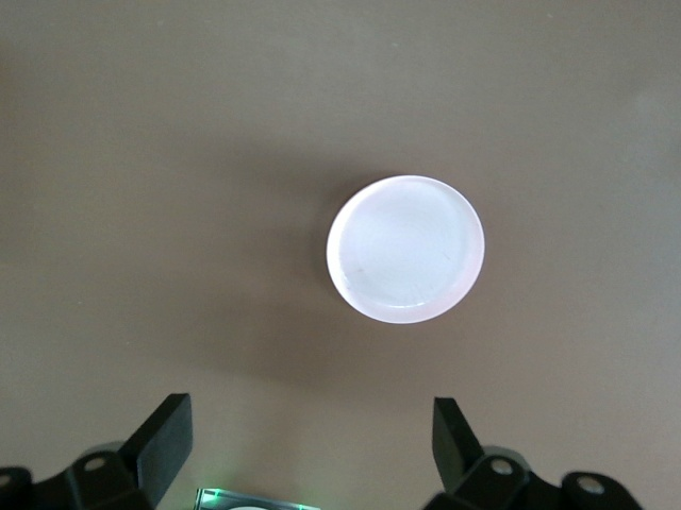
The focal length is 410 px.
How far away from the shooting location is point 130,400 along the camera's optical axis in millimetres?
578

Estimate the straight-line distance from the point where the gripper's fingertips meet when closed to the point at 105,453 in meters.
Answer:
0.08

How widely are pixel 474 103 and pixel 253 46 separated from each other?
24.2 centimetres

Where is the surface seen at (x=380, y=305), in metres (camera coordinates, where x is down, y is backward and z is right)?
(0.062, -0.523, 0.047)

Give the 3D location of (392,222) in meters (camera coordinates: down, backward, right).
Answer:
(-0.041, -0.491, 0.058)

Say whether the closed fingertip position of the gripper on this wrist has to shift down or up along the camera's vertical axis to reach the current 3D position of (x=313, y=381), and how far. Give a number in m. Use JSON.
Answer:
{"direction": "down", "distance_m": 0.113}

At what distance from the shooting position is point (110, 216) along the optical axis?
19.18 inches

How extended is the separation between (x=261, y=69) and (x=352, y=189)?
16.2 cm

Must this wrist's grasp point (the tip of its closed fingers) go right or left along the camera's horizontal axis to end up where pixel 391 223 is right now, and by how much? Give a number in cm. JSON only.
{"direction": "right", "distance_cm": 6.8}

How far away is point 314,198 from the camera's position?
18.95 inches

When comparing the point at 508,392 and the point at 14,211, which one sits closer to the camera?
the point at 14,211

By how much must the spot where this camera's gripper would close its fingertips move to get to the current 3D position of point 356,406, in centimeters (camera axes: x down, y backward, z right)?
(15.3, -41.9, 3.0)

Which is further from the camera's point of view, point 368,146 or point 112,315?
point 112,315

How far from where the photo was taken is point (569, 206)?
0.49m

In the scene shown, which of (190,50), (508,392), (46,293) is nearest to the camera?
(190,50)

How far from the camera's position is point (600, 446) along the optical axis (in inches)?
24.01

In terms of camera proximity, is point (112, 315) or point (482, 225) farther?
point (112, 315)

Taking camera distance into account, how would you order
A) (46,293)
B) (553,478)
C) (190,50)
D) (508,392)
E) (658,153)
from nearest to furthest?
(190,50), (658,153), (46,293), (508,392), (553,478)

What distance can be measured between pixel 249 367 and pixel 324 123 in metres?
0.33

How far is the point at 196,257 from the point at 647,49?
1.808ft

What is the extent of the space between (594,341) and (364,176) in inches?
15.07

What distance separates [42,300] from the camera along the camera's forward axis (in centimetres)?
52.4

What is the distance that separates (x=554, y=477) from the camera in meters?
0.63

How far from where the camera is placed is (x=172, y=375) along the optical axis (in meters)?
0.56

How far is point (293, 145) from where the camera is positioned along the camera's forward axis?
1.511 feet

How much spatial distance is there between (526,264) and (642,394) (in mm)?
280

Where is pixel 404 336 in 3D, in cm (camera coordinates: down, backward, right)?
(10.5, -54.5, 8.2)
